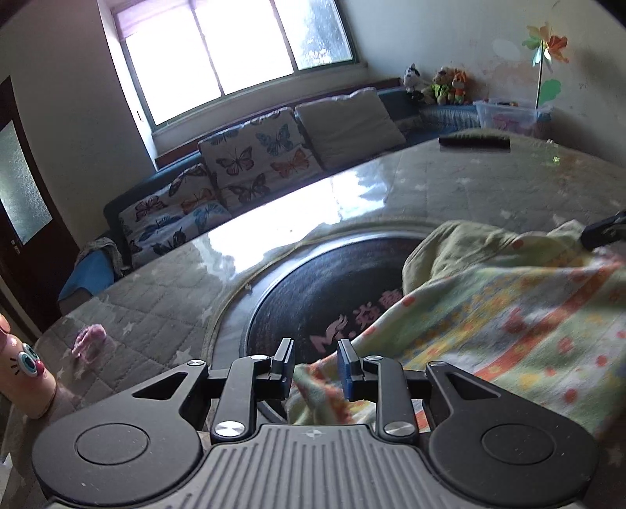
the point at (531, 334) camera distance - 5.6 inches.
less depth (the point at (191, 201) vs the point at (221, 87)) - The point at (191, 201).
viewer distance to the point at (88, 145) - 50.6 inches.
